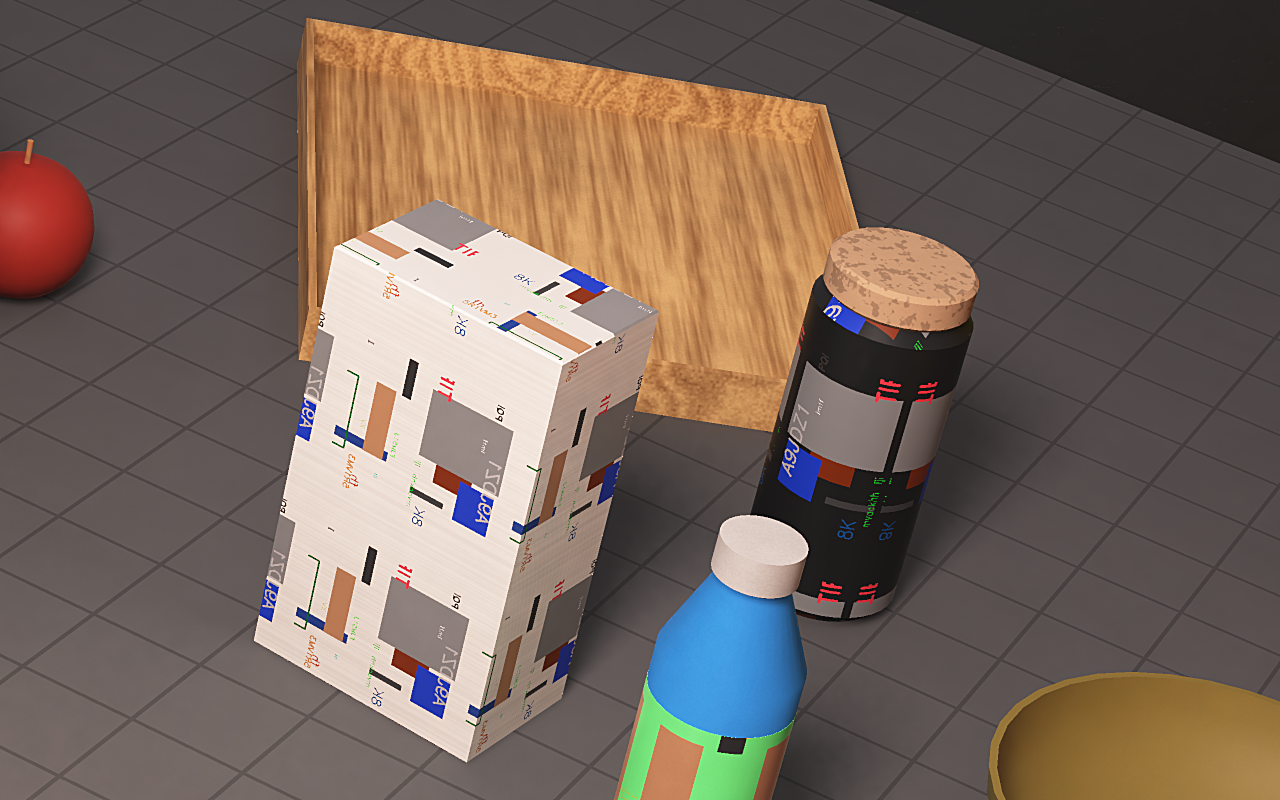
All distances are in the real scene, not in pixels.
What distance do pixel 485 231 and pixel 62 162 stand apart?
1.316ft

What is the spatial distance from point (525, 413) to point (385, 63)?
0.574m

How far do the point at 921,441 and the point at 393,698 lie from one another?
9.33 inches

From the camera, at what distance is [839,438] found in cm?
149.4

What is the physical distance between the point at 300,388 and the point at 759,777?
379 mm

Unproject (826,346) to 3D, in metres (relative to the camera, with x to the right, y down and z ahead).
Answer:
(0.071, -0.020, 1.485)

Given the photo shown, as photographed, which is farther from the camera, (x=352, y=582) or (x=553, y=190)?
(x=553, y=190)

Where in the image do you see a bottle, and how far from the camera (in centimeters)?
(724, 675), 127.9 centimeters

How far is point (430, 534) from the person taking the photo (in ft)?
4.513

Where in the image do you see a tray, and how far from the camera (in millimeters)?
[585, 193], 1817 millimeters

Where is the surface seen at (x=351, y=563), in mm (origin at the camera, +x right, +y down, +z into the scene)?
(-104, 59, 1400)

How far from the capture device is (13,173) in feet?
5.223

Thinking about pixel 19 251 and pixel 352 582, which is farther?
pixel 19 251

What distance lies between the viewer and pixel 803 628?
1.531 m

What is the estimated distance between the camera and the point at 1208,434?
175.1cm

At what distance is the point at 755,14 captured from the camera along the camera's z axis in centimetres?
205.4

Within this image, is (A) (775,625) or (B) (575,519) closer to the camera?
(A) (775,625)

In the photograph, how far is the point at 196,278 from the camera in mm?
1670

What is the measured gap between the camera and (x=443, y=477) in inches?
53.70
